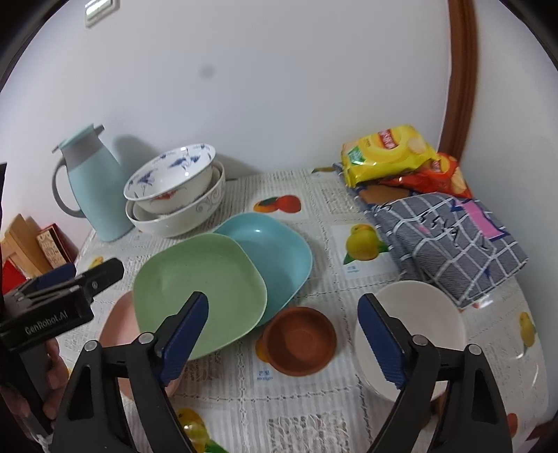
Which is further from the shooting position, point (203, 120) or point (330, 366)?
point (203, 120)

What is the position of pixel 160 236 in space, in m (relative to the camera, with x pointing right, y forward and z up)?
(-0.196, 0.305, 0.003)

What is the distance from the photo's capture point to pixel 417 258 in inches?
8.78

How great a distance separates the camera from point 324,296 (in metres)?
0.250

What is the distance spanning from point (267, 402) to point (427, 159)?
42.0 cm

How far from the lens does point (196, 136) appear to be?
38.2 cm

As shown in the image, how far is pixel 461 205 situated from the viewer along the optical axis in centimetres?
26.8

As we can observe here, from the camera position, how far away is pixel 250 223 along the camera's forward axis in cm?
29.8

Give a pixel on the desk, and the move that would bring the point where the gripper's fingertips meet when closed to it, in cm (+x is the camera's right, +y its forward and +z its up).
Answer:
[314, 216], offset (4.9, 21.9, 7.1)

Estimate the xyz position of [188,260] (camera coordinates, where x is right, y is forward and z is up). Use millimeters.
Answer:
(-116, 245, -28)

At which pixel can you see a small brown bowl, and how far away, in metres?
[299,340], 0.208 metres

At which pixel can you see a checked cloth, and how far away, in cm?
(450, 237), 25.1 cm

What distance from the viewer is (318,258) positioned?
0.940 ft

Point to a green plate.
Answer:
(200, 264)

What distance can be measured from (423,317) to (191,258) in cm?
27.4

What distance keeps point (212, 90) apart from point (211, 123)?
0.232ft

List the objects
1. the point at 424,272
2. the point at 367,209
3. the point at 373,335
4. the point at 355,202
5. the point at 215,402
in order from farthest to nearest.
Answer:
the point at 355,202, the point at 367,209, the point at 424,272, the point at 215,402, the point at 373,335

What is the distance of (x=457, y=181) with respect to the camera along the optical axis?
0.299m

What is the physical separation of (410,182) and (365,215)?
0.415ft

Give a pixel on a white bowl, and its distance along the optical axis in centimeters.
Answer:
[418,324], 18.5 centimeters

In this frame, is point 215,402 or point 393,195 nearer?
point 215,402

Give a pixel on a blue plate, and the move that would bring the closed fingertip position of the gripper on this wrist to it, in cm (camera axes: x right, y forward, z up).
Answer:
(275,251), offset (-1.2, 15.3, 1.9)

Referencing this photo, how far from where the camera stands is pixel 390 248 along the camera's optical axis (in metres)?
0.278
